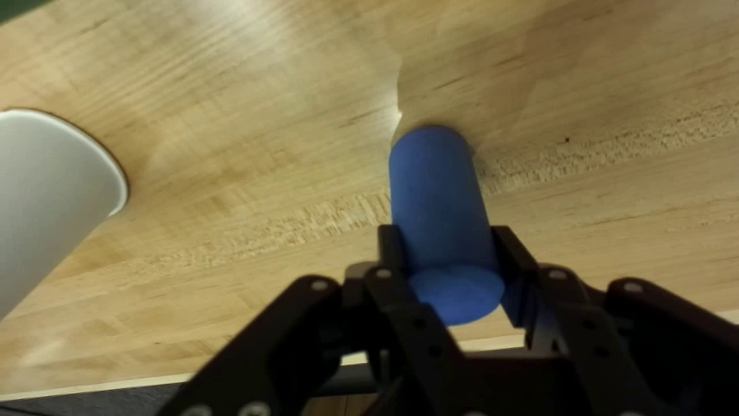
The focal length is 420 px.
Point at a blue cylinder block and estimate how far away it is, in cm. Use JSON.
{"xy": [440, 196], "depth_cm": 15.7}
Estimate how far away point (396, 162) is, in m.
0.182
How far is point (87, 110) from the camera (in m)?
0.212
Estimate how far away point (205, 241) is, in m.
0.272
